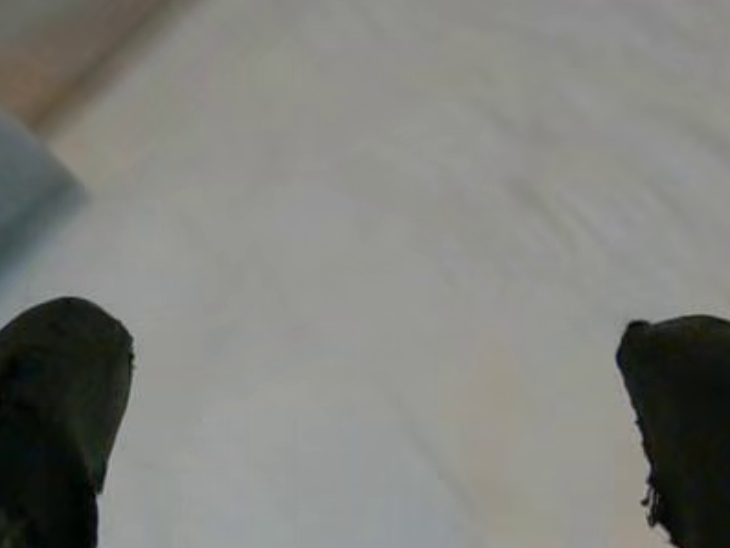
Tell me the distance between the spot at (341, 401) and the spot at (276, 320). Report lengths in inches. approx. 2.6in
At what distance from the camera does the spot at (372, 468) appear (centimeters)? approx. 29.4cm
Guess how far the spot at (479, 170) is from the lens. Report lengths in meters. approx. 0.452m
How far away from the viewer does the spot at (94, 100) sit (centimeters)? approx. 66.2cm
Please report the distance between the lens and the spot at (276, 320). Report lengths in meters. approx. 0.371m
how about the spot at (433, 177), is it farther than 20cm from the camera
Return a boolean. true
